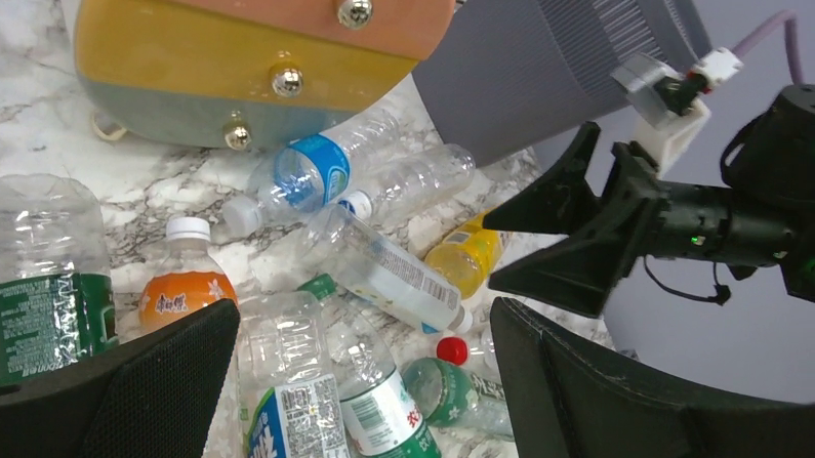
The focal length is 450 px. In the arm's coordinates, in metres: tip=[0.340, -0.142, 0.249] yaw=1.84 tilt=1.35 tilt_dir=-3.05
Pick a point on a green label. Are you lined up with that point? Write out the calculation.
Green label: at (46, 313)
Where the gripper would land, going straight down: (160, 381)
Offset right in the image ≈ -0.079 m
Offset up in the image ≈ 0.022 m
Image right, in the arm's axes = (cos(yaw), sin(yaw)) = (cos(1.84), sin(1.84)) = (-0.266, 0.964)
Image up, in the arm's axes = (-sin(yaw), cos(yaw)) = (-0.964, -0.266)
Move = offset right × image right + offset up × image up = -0.079 × (-0.266, 0.964) + 0.022 × (-0.964, -0.266) = (0.000, -0.082) m
Target = tip + move = (0.340, -0.142) + (0.000, -0.082) = (0.340, -0.224) m
Length of the move = √(0.000² + (-0.082)²) = 0.082 m
Lined up (within 0.02 m)? 0.082 ≥ 0.02, so no
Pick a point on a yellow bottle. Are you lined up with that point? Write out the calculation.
Yellow bottle: at (462, 258)
Where the gripper would land, going straight down: (160, 381)
Offset right in the image ≈ 0.266 m
Offset up in the image ≈ 0.144 m
Image right, in the arm's axes = (cos(yaw), sin(yaw)) = (cos(1.84), sin(1.84)) = (-0.266, 0.964)
Image up, in the arm's axes = (-sin(yaw), cos(yaw)) = (-0.964, -0.266)
Move = offset right × image right + offset up × image up = 0.266 × (-0.266, 0.964) + 0.144 × (-0.964, -0.266) = (-0.210, 0.218) m
Target = tip + move = (0.340, -0.142) + (-0.210, 0.218) = (0.130, 0.076) m
Length of the move = √((-0.210)² + 0.218²) = 0.303 m
Lined up (within 0.02 m)? 0.303 ≥ 0.02, so no
